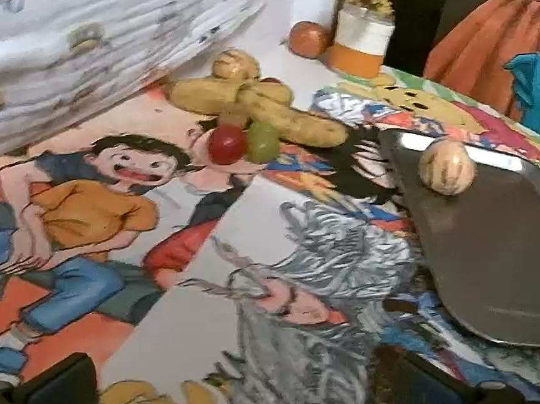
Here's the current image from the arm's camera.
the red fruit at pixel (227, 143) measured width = 0.030m
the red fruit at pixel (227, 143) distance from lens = 0.338m
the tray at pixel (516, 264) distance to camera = 0.313m
